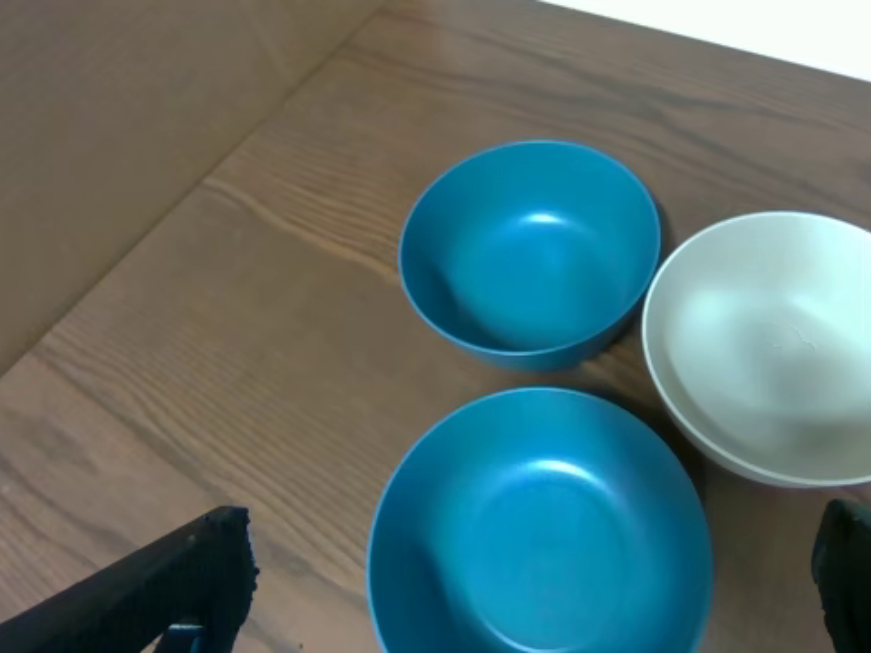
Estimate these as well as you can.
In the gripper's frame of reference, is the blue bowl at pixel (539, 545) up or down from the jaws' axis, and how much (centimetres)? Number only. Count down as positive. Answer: 19.1
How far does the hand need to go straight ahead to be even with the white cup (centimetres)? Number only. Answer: 27.6
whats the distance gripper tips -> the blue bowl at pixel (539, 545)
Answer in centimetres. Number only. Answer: 26.3
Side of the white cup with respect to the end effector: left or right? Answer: right
